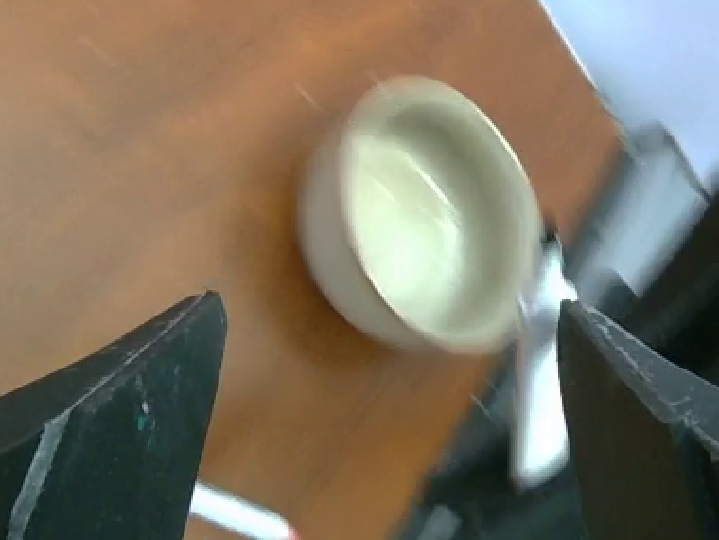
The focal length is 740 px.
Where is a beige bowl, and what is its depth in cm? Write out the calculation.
Position in the image: (419, 207)
Opposite edges: (381, 339), (459, 96)
Apparent size = sqrt((459 - 381)^2 + (339 - 96)^2) = 255 px
Physical size ≈ 14.5 cm
Depth = focal length * physical size / apparent size = 740 * 14.5 / 255 = 42.1 cm
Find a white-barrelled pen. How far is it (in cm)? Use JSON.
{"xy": [212, 504], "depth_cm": 32.3}
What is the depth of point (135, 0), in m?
0.368
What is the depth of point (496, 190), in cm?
45.3
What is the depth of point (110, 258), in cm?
32.6
